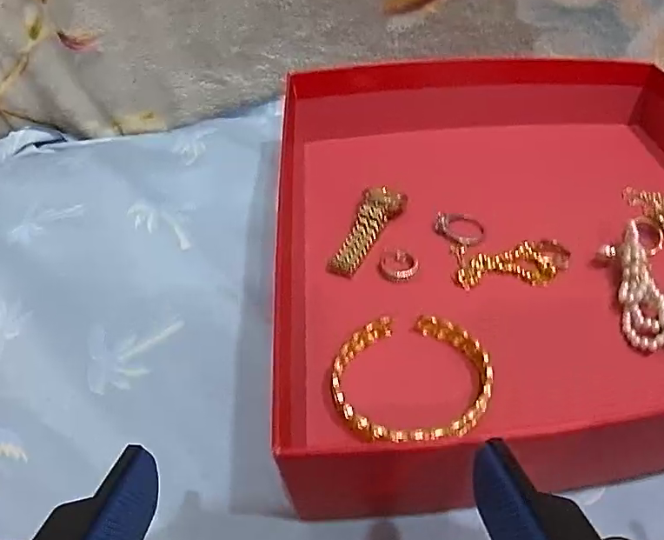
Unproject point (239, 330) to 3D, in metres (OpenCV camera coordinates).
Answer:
(-0.039, 0.026, 0.223)

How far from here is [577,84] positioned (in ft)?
0.996

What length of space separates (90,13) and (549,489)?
41.3 centimetres

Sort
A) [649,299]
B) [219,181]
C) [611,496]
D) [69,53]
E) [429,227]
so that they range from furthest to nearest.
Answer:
[69,53], [219,181], [429,227], [649,299], [611,496]

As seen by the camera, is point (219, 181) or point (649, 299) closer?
point (649, 299)

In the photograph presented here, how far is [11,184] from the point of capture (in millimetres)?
328

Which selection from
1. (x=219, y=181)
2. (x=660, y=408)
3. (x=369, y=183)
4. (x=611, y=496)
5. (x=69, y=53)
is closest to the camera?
(x=660, y=408)

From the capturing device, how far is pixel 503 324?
211 mm

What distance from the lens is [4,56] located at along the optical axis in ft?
1.215

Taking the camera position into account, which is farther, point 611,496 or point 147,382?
point 147,382

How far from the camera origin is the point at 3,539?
0.144 meters

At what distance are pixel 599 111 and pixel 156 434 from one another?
323 mm

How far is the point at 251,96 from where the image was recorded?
0.398m

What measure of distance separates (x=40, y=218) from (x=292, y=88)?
172 millimetres

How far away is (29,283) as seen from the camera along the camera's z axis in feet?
0.814

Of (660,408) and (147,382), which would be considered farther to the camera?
(147,382)

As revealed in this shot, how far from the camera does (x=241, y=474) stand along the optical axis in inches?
6.74

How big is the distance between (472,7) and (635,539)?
327 millimetres

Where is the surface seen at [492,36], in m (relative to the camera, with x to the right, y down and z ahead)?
(0.114, -0.166, 0.341)

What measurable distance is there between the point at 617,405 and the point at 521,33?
0.270 meters

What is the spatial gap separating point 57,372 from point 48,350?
16 mm

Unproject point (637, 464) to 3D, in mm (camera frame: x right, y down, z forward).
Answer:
(101, 62, 146)

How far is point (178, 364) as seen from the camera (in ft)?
0.691
